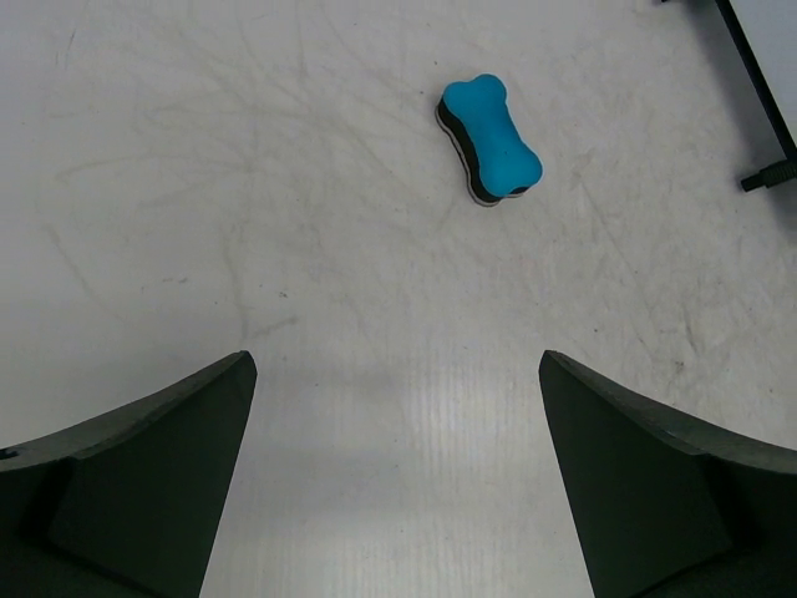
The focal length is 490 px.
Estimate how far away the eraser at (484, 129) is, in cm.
28.2
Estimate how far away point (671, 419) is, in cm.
9.2
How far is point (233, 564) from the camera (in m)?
0.23
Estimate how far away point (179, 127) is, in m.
0.26
